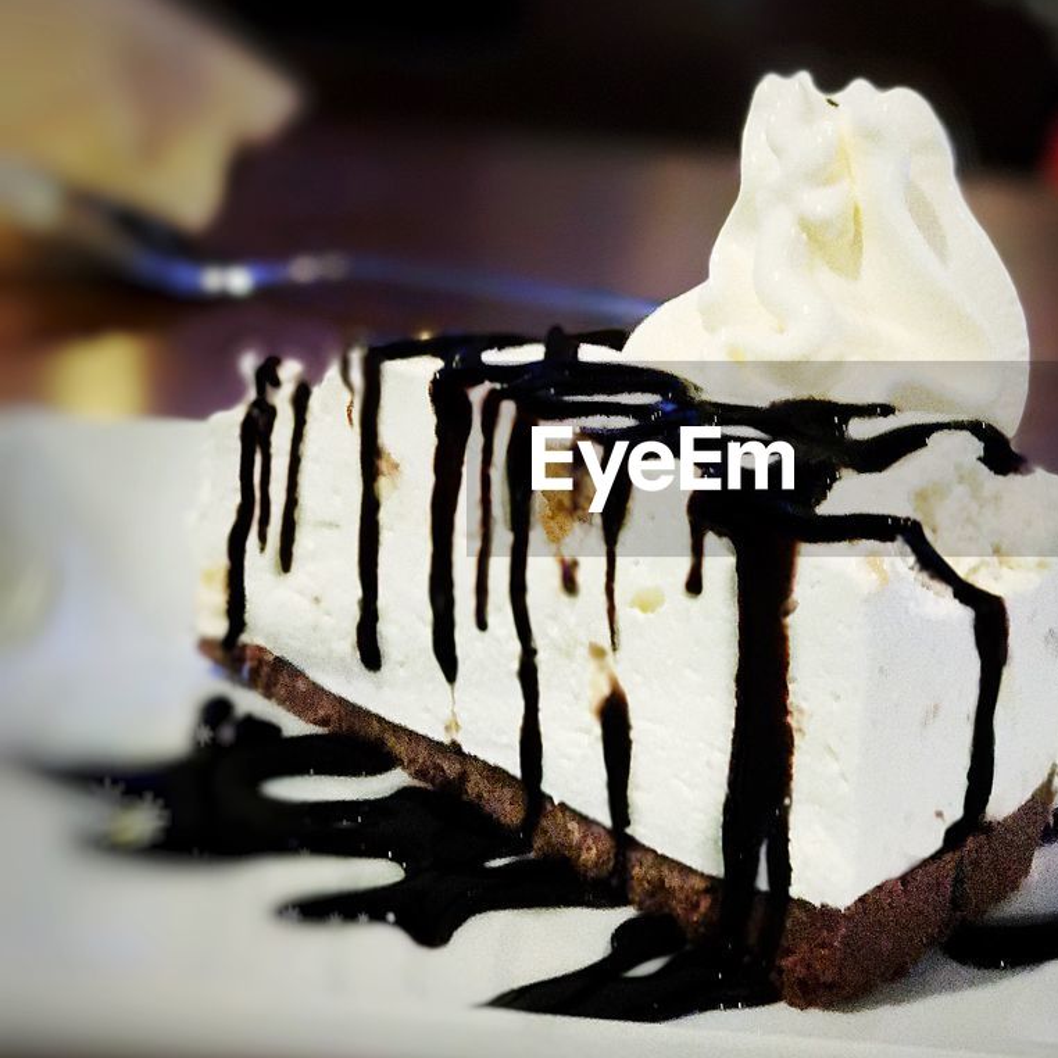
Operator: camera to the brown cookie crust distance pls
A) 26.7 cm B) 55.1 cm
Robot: A
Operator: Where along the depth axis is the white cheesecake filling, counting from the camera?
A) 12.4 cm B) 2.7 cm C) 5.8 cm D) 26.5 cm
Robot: D
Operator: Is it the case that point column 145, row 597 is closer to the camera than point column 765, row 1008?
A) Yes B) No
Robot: B
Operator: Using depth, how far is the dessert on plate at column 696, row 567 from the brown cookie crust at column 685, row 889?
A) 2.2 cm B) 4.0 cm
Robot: B
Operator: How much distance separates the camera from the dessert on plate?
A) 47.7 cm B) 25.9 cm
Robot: B
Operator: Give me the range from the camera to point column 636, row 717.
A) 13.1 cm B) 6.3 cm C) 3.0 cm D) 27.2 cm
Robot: D
